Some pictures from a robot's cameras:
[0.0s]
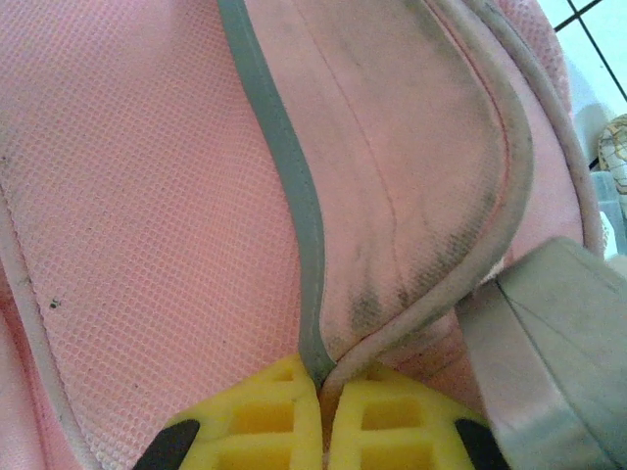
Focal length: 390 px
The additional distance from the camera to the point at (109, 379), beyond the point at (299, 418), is 6.7 cm.
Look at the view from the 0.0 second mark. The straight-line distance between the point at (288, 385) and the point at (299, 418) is 0.9 cm.
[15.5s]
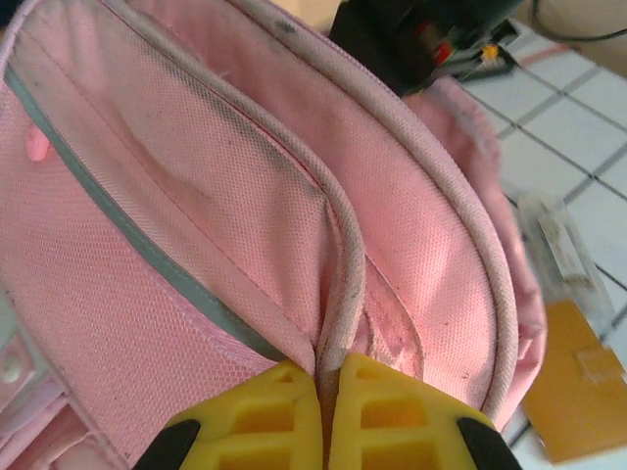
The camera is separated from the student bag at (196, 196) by 10.3 cm.
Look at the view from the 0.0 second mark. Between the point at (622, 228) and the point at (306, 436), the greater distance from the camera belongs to the point at (622, 228).
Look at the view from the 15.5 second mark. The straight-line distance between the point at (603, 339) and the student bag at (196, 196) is 36.2 cm.
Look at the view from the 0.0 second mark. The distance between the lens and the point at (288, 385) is 7.4 cm.
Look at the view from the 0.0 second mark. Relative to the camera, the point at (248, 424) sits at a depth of 6.9 cm.
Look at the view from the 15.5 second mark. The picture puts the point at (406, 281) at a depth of 10.3 cm.
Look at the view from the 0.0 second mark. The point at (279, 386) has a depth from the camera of 7.4 cm.
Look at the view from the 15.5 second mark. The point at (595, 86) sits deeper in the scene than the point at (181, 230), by 39.8 cm.
